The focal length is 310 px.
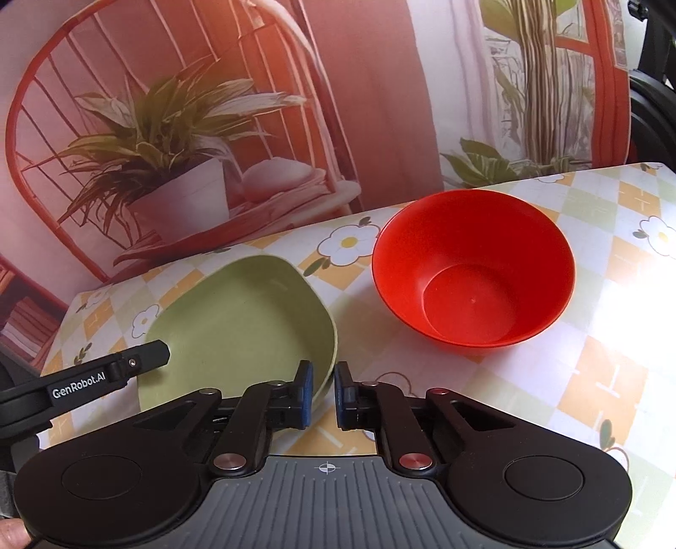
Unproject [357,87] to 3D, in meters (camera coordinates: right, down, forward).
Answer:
(0.036, -0.226, 0.290)

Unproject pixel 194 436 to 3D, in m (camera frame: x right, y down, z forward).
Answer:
(-0.032, 0.035, 0.067)

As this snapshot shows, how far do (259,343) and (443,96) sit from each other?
1.105 feet

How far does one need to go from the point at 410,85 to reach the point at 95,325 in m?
0.477

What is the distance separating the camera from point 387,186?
39.1 centimetres

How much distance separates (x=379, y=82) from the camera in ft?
0.941

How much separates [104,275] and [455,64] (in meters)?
0.575

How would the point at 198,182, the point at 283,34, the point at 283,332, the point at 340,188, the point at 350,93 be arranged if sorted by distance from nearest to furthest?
the point at 283,332, the point at 283,34, the point at 350,93, the point at 198,182, the point at 340,188

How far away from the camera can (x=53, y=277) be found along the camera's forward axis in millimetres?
378

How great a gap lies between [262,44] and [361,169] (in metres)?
0.197

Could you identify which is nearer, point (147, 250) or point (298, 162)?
point (298, 162)

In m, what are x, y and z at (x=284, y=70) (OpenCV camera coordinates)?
(-0.040, -0.229, 0.262)

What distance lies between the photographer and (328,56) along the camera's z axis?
0.257 metres

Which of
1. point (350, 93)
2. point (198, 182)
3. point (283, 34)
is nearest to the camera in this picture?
point (283, 34)

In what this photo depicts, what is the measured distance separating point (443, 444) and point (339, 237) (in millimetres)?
225

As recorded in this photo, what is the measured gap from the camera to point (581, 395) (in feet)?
0.423

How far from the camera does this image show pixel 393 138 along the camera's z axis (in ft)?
1.128

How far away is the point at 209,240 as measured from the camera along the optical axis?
39.9cm

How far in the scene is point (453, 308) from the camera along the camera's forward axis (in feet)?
0.633

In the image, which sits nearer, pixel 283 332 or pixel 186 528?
pixel 186 528

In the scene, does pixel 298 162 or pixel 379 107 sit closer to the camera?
pixel 379 107

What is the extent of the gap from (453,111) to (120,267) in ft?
1.708

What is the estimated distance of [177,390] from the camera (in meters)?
0.191
